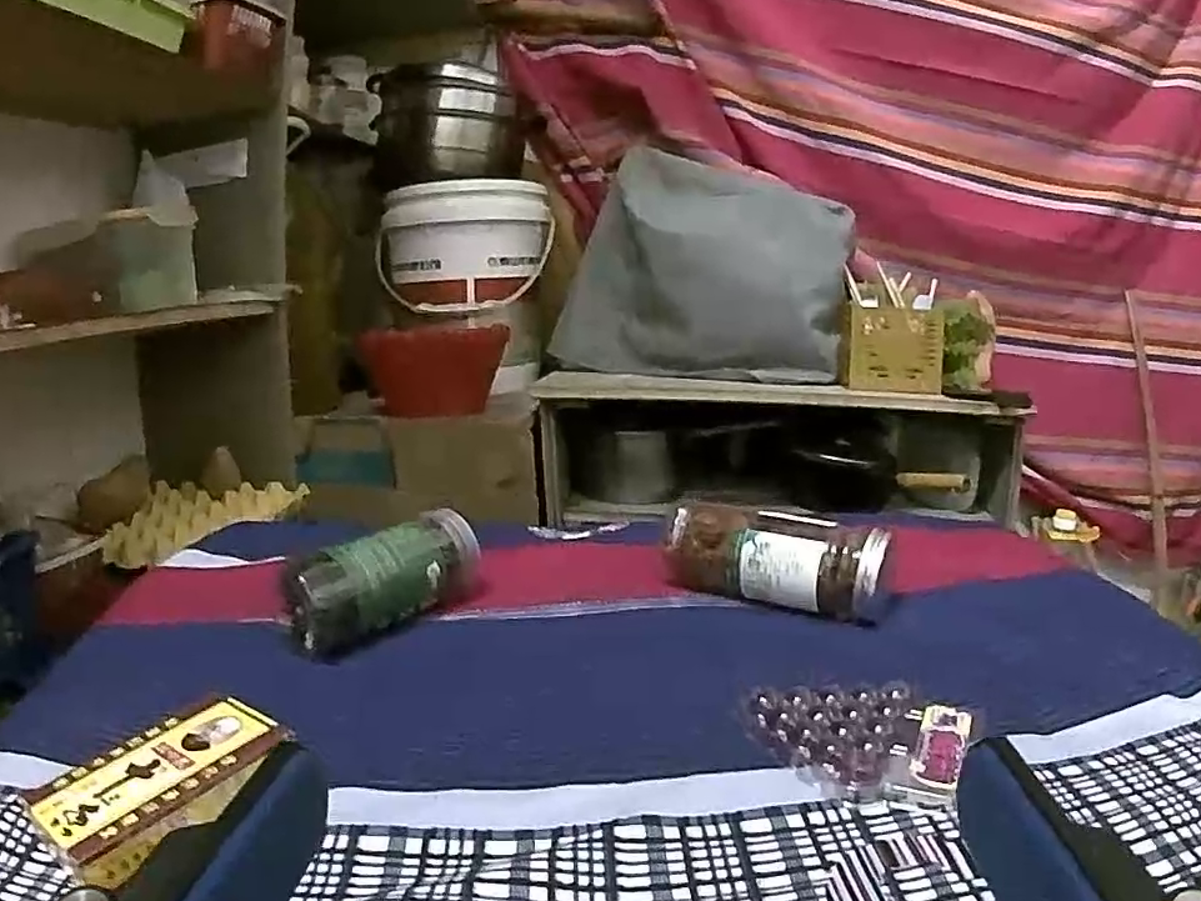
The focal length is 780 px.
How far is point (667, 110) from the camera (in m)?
1.288
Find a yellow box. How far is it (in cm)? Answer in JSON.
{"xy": [158, 785], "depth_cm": 25.8}
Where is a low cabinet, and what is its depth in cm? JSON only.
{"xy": [782, 451], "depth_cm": 123.6}
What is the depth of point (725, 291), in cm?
114.5
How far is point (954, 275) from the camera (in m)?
1.396
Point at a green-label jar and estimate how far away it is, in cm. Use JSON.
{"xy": [379, 582], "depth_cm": 43.4}
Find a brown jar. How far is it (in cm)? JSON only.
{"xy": [782, 561], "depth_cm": 46.8}
